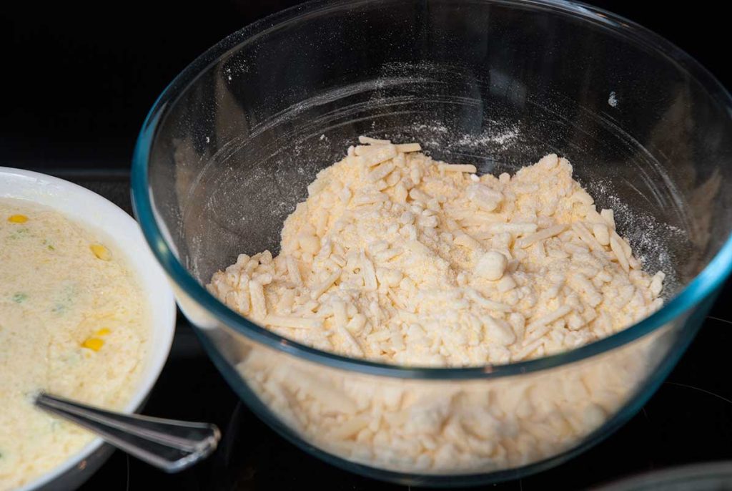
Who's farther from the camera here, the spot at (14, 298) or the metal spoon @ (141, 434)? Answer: The spot at (14, 298)
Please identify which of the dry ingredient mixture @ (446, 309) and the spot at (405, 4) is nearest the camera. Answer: The dry ingredient mixture @ (446, 309)
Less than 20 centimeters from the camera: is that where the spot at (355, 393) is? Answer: No
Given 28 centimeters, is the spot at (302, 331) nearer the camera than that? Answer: No
